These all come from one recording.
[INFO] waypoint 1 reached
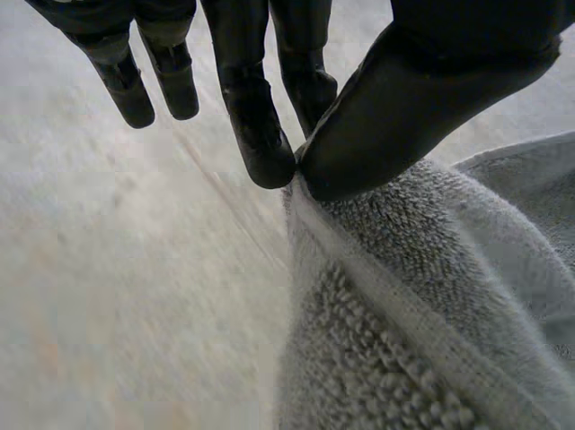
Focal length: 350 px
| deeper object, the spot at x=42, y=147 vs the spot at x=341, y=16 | the spot at x=341, y=16 |
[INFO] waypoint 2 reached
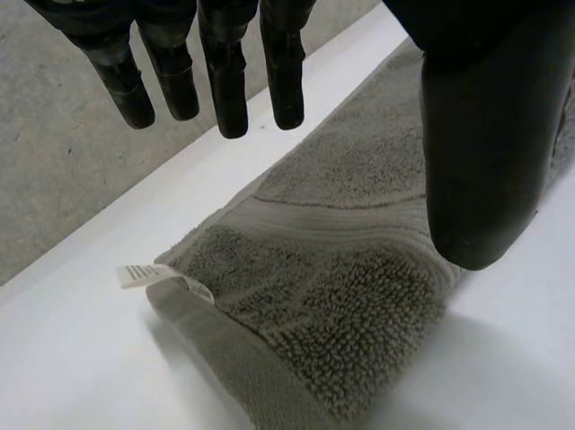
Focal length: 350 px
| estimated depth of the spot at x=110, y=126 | 566 mm |
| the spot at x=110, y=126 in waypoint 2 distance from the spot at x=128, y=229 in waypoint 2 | 240 mm |
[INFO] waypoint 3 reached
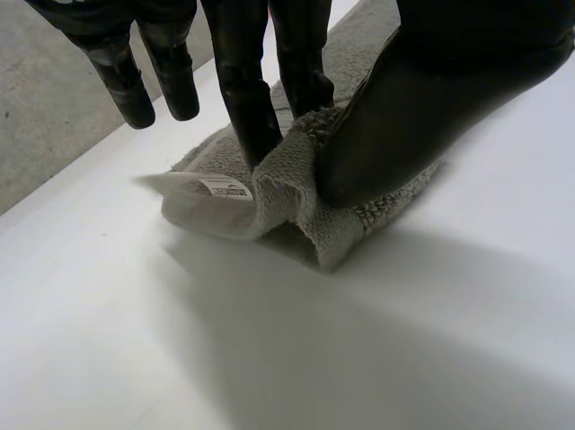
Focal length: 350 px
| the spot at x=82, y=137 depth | 560 mm |
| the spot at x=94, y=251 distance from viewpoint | 237 mm |
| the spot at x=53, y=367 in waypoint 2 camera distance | 246 mm |
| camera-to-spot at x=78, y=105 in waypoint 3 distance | 549 mm |
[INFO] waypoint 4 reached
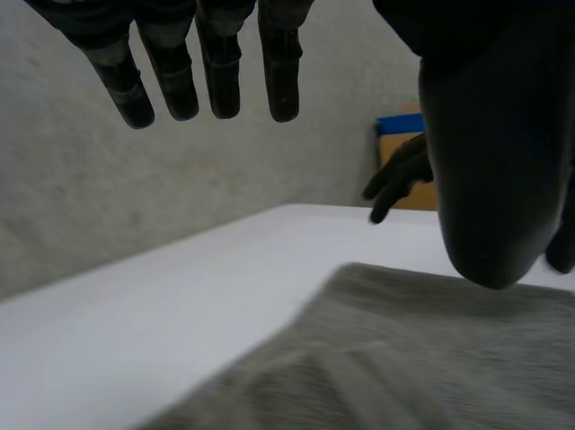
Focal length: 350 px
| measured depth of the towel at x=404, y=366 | 271 mm |
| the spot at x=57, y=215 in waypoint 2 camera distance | 542 mm |
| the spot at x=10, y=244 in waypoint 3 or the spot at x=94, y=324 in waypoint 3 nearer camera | the spot at x=94, y=324 in waypoint 3 |
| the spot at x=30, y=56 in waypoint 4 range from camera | 544 mm |
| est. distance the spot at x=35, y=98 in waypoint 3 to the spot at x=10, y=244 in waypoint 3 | 292 mm |
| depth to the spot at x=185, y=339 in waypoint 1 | 523 mm |
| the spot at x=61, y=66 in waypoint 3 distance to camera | 525 mm |
